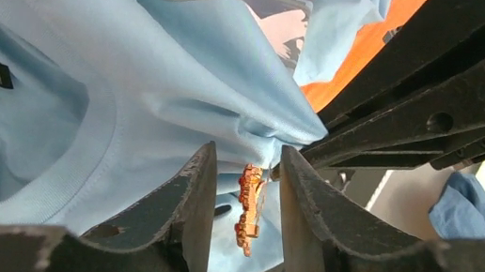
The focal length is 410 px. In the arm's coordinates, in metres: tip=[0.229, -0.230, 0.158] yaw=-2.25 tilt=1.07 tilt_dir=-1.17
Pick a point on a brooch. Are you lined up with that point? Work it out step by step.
Brooch: pixel (251, 205)
Where the gripper would land if lowered straight down: (182, 140)
Offset right in the image ≈ 0.011 m
Offset up in the image ≈ -0.025 m
Image right, in the arm's axes = (cos(yaw), sin(yaw)) = (cos(-2.25), sin(-2.25)) = (-0.628, -0.778)
Image up, in the arm's axes = (-sin(yaw), cos(yaw)) = (0.778, -0.628)
Move = offset right × image right + offset up × image up = 0.011 × (-0.628, -0.778) + (-0.025) × (0.778, -0.628) = (-0.026, 0.007) m
Target = tip + move = (0.229, -0.230) + (-0.026, 0.007) = (0.203, -0.223) m
Length of the move = √((-0.026)² + 0.007²) = 0.027 m
Lined up (within 0.02 m)? 0.027 ≥ 0.02, so no
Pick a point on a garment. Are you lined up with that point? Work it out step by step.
Garment: pixel (80, 15)
Where the gripper would land if lowered straight down: (182, 140)
Offset right in the image ≈ -0.043 m
Offset up in the image ≈ 0.052 m
Image right, in the arm's axes = (cos(yaw), sin(yaw)) = (cos(-2.25), sin(-2.25)) = (-0.628, -0.778)
Image up, in the arm's axes = (-sin(yaw), cos(yaw)) = (0.778, -0.628)
Move = offset right × image right + offset up × image up = -0.043 × (-0.628, -0.778) + 0.052 × (0.778, -0.628) = (0.067, 0.001) m
Target = tip + move = (0.229, -0.230) + (0.067, 0.001) = (0.296, -0.229) m
Length of the move = √(0.067² + 0.001²) = 0.067 m
Lined up (within 0.02 m)? 0.067 ≥ 0.02, so no
